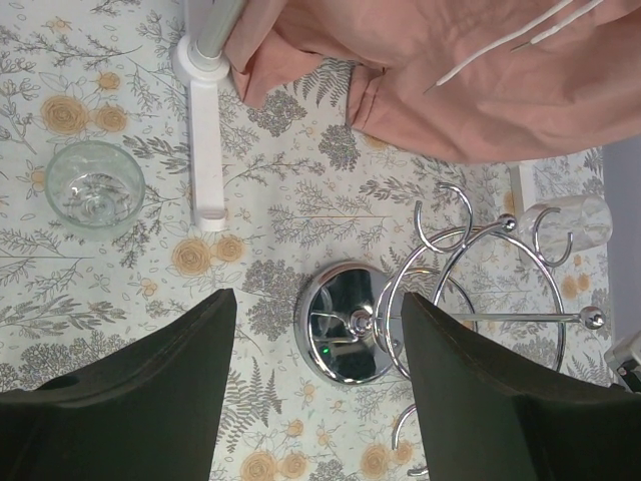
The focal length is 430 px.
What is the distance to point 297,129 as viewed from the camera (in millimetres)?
528

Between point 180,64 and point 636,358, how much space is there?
485mm

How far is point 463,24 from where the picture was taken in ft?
1.38

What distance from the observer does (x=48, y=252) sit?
39.9 centimetres

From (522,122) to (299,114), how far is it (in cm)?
26.1

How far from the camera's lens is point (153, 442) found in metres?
0.08

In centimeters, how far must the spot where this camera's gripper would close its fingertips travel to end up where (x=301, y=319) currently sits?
34.5

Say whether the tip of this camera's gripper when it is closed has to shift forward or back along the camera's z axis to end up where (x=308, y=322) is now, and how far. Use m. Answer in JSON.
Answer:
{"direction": "forward", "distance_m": 0.337}

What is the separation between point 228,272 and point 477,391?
0.41 m

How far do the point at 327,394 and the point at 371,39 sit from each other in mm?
390

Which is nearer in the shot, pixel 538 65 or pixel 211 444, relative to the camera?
pixel 211 444

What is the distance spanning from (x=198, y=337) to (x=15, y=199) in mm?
385

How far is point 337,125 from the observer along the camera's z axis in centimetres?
55.3

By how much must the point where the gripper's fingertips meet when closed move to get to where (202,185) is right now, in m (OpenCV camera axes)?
(-0.122, -0.077, 0.300)

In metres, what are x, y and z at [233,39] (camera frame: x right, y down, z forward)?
(-0.084, -0.195, 0.420)

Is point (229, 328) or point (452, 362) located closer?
point (452, 362)

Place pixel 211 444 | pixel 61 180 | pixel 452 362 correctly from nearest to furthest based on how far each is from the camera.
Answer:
pixel 452 362 → pixel 211 444 → pixel 61 180

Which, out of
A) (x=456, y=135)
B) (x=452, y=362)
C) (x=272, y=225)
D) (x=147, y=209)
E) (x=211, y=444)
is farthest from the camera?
(x=456, y=135)

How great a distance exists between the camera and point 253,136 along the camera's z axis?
19.75 inches

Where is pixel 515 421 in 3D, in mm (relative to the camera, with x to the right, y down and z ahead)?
(29, 27, 63)

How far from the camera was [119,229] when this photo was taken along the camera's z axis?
426 millimetres

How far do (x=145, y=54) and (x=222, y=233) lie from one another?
207 mm

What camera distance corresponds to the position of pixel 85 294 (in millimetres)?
408

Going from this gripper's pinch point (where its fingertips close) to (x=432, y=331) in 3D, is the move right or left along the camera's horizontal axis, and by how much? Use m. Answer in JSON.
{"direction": "right", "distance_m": 0.029}

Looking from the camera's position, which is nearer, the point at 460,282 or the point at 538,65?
the point at 538,65

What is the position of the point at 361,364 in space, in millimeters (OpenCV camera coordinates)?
(48, 146, 506)

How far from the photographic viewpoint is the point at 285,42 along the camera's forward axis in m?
0.48
